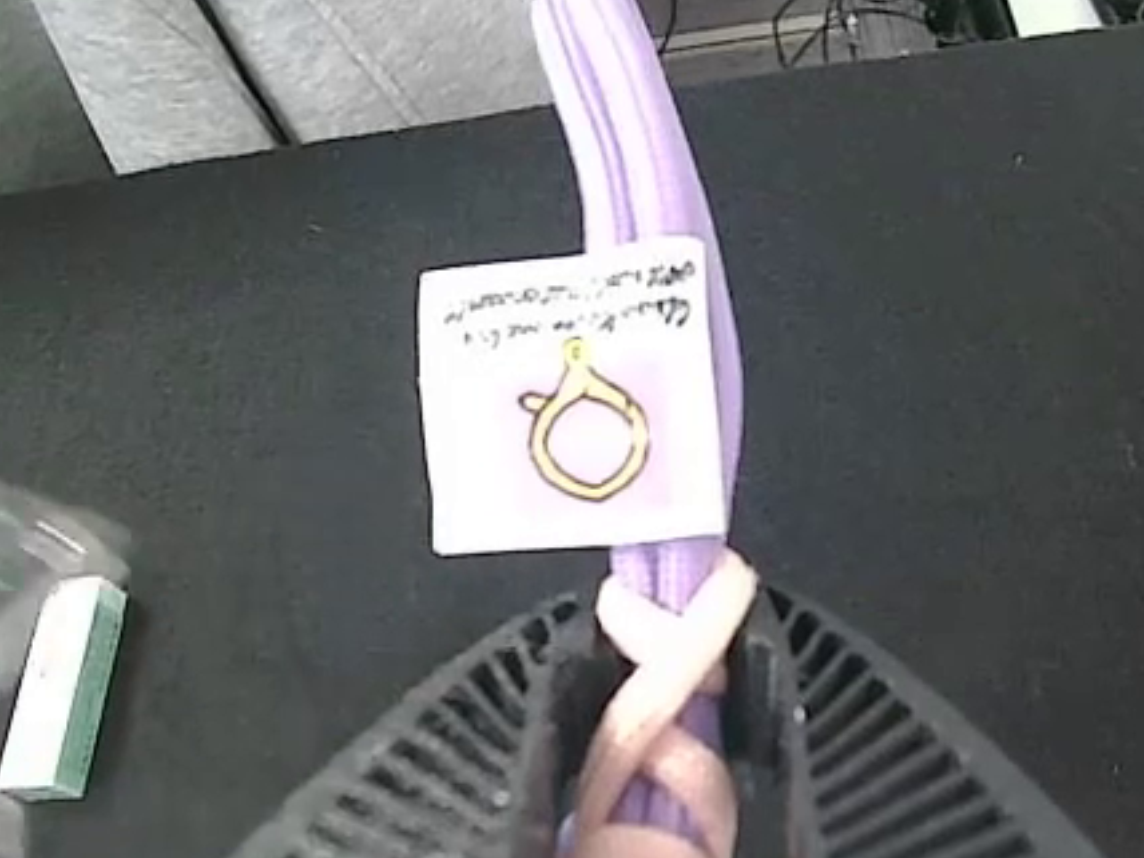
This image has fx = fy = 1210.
- 3D distance between the small green-and-white block near (60, 690) and the pouch near (624, 100): 28.7 cm.
- the small green-and-white block range from camera: 33.6 cm.
- the pouch observed depth: 13.8 cm.
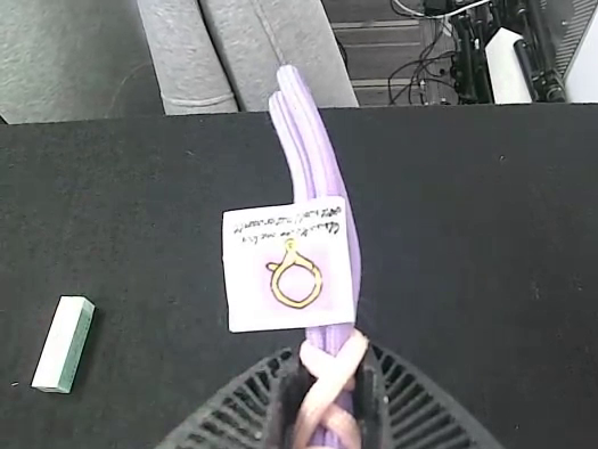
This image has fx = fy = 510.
- 3D distance between the black table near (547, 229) and the pale green eraser near (63, 341): 33.1 cm.
- the black table range from camera: 36.1 cm.
- the pale green eraser observed depth: 33.4 cm.
